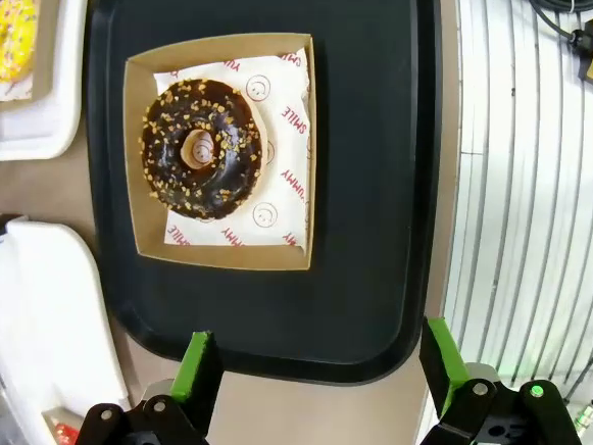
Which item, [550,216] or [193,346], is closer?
[193,346]

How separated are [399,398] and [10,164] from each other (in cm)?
45.7

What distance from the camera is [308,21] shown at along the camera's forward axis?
0.223 metres

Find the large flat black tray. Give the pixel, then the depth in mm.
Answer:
(359, 177), 242 mm

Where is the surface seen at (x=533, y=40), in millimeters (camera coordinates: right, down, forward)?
(247, -191, 297)

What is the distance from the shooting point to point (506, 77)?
314 mm

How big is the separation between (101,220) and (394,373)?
274 millimetres

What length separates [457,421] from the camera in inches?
2.92

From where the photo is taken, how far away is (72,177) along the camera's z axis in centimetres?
29.6

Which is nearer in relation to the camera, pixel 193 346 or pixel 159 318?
pixel 193 346

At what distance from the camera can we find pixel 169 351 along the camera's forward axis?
1.006 ft

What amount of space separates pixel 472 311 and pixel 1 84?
0.570 metres

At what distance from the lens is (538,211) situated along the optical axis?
1.093ft

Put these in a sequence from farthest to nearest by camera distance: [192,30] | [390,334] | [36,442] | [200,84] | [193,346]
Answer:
[36,442] > [390,334] > [192,30] > [200,84] > [193,346]

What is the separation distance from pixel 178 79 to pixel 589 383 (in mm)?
580

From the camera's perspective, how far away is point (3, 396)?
0.413 meters

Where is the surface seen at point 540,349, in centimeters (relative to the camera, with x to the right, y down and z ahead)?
(29.5, 15.4, 36.1)

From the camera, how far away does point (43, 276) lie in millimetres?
322
